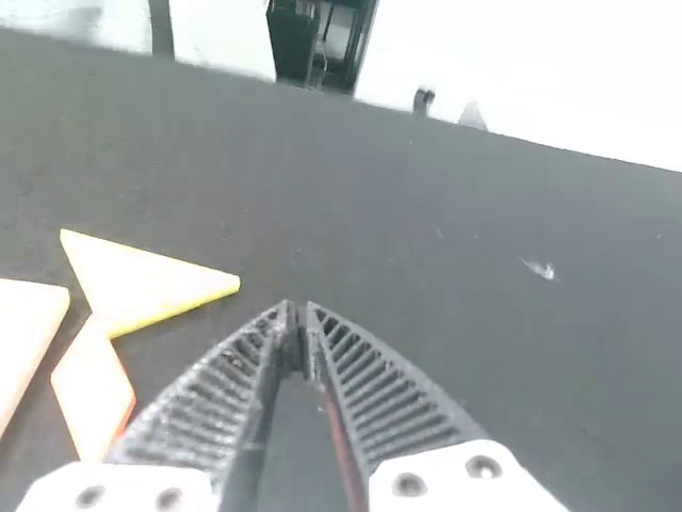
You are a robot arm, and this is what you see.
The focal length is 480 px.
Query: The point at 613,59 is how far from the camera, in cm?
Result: Approximately 113.3 centimeters.
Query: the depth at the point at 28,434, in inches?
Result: Around 7.5 inches.
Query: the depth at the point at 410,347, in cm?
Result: 25.4 centimeters, roughly.
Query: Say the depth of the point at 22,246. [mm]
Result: Close to 250 millimeters.
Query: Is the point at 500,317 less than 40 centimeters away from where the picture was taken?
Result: Yes.
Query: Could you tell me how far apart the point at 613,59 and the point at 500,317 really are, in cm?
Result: About 112.4 centimeters.
